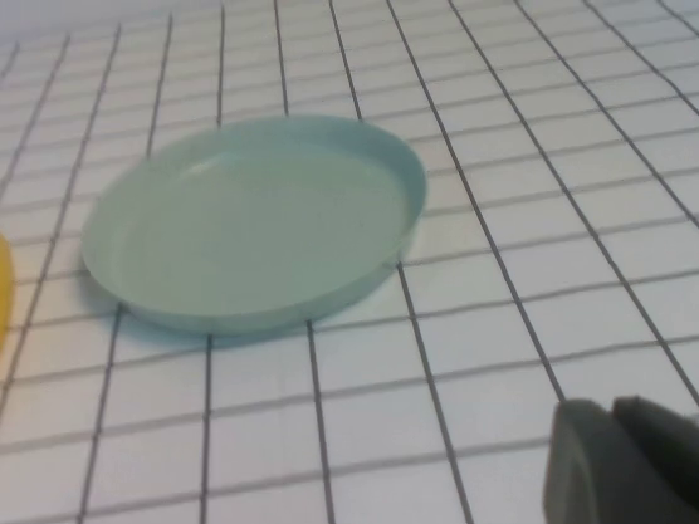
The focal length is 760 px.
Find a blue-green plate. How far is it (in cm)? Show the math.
Position in the image: (255, 226)
Edge pixels: (83, 255), (424, 198)
Size in pixels = sqrt((424 - 83)^2 + (255 - 198)^2) = 346 px
Actual size: about 18.2 cm
Distance from the camera = focal length * actual size / size in pixels = 760 * 18.2 / 346 = 40.0 cm
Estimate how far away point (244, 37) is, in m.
0.652
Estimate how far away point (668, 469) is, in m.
0.091
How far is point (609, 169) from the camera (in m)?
0.425
